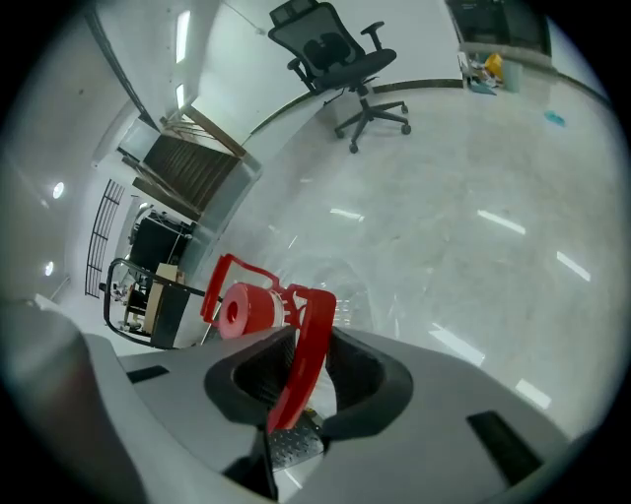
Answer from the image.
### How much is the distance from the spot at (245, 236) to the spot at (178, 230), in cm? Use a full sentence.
Measured point to point, the spot at (245, 236) and the spot at (178, 230) are 174.3 cm apart.

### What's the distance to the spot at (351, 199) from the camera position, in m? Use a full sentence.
The spot at (351, 199) sits 0.788 m from the camera.

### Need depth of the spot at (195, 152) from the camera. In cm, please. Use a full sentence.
Looking through the camera, the spot at (195, 152) is about 250.5 cm away.

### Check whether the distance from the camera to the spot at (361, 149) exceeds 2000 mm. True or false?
False.

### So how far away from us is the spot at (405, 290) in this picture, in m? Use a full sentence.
The distance from the camera to the spot at (405, 290) is 0.472 m.

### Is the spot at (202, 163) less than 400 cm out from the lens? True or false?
True.

